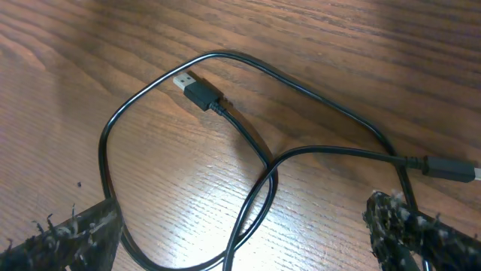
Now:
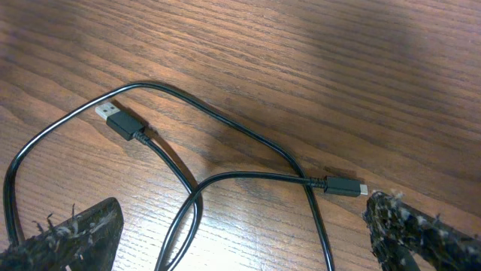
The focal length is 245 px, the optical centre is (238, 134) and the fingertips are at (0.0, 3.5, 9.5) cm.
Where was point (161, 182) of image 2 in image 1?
[235, 153]
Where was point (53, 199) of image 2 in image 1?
[137, 165]
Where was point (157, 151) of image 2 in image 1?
[233, 123]
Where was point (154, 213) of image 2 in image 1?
[228, 184]
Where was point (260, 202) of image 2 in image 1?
[341, 180]
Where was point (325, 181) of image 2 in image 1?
[426, 161]
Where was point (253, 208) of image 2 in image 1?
[333, 186]
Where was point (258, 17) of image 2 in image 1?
out of view
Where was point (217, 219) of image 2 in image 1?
[293, 194]
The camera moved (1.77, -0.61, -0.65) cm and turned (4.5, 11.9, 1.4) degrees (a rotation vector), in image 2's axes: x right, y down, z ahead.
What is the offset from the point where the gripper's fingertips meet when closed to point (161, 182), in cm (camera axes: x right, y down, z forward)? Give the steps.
Match in image 1: (235, 153)
Lens distortion: small
With the camera's turn undone = (235, 153) rotated by (-4.5, -11.9, -1.4) degrees = (184, 174)
Shift in x = 184 - 161 = 23 px
Pixels from centre = 184 - 238 = -54 px
Depth = (focal length * move right - pixels from centre * move ahead) / shift = (245 * 1.77 - (-54) * (-0.65)) / 23 = (433.65 - 35.1) / 23 = 398.55 / 23 = 17.3 cm
Right of the camera = (x - centre x) * depth / focal length = (161 - 238) * 17.3 / 245 = -5.4 cm
Down from the camera = (y - centre y) * depth / focal length = (182 - 134) * 17.3 / 245 = 3.4 cm
Offset = (right, down, depth) - fingertips = (-5.4, 3.4, 17.3) - (0.0, 3.5, 9.5) = (-5.4, -0.1, 7.8) cm
Between the fingers? no
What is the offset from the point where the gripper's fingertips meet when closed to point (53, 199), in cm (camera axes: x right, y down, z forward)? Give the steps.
Match in image 1: (137, 165)
Lens distortion: small, but the point shifts too little to triangulate reliably
Estimated depth ~ 17.0 cm
Right of the camera ~ -13.0 cm
Down from the camera ~ 4.6 cm
Offset = (right, down, depth) - fingertips = (-13.0, 4.6, 17.0) - (0.0, 3.5, 9.5) = (-13.0, 1.1, 7.5) cm
Between the fingers? no
